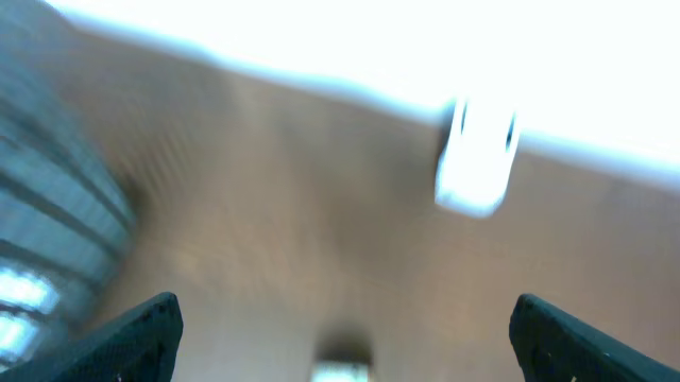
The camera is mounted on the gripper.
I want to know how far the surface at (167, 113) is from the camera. About 52.9 cm
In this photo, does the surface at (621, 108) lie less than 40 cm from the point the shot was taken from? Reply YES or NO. NO
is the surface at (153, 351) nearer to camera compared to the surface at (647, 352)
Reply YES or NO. YES
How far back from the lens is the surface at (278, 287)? About 43.1 cm
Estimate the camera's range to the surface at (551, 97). About 48.4 cm
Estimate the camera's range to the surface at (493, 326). About 44.2 cm
